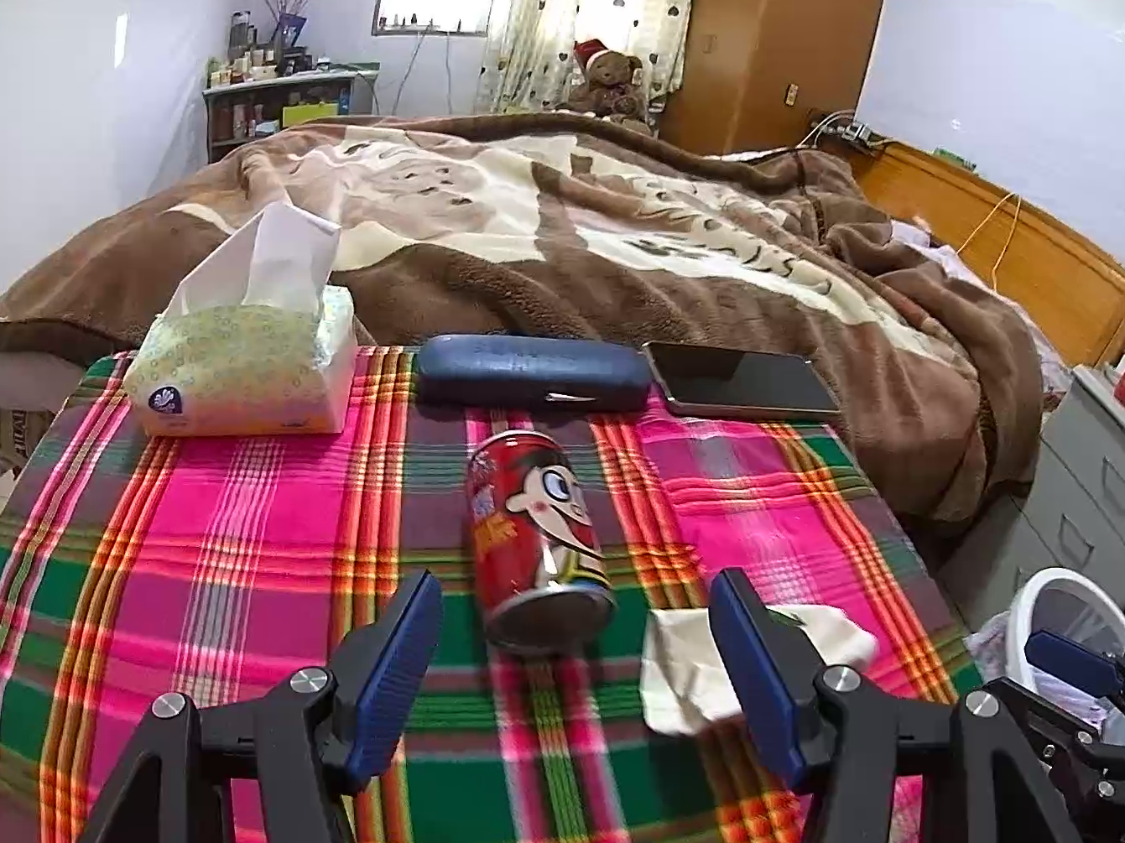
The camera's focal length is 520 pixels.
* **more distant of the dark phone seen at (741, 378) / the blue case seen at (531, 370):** dark phone
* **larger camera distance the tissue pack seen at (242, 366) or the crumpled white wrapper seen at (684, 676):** tissue pack
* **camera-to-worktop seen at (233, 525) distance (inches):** 8
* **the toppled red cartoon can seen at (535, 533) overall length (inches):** 4
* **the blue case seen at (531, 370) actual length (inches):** 6
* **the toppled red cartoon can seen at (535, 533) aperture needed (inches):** 2
